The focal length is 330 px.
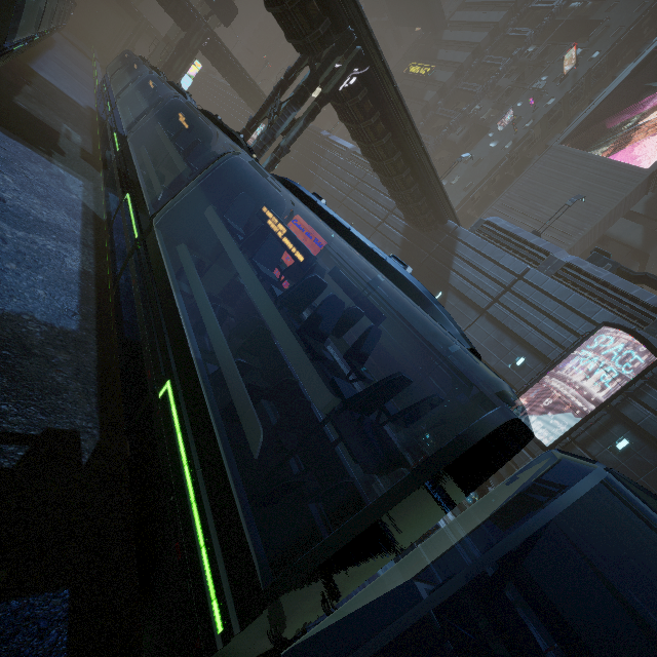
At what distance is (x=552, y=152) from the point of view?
3297 centimetres

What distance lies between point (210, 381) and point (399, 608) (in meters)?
4.03

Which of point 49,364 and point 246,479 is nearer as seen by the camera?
point 246,479

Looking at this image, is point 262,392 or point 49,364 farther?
point 49,364

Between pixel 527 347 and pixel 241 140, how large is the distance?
57.3 feet

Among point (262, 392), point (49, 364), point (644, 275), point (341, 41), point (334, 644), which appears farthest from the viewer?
point (644, 275)

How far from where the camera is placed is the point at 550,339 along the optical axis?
1770cm

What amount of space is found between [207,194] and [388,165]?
14.5 meters

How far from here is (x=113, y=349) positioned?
8.67 m

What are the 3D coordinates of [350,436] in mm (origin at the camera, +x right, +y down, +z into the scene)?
(259, 1270, 3852)

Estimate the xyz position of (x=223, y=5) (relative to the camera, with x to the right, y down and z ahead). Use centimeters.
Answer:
(-1008, -3094, 3148)

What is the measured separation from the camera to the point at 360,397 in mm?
3629

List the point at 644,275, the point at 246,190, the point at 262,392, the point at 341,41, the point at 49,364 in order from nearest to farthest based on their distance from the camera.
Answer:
1. the point at 262,392
2. the point at 49,364
3. the point at 246,190
4. the point at 341,41
5. the point at 644,275

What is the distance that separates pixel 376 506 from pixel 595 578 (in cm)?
1813

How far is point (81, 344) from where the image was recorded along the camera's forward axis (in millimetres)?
8023

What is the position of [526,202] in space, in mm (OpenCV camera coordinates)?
(19682, -12525, 32719)

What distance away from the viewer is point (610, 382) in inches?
621

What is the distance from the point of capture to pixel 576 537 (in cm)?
1442

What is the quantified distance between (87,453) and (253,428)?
4341 mm

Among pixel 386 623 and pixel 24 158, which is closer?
pixel 386 623

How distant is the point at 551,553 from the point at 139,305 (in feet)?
63.5

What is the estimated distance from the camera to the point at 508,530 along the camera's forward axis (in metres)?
16.0

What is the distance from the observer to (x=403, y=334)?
22.8 metres
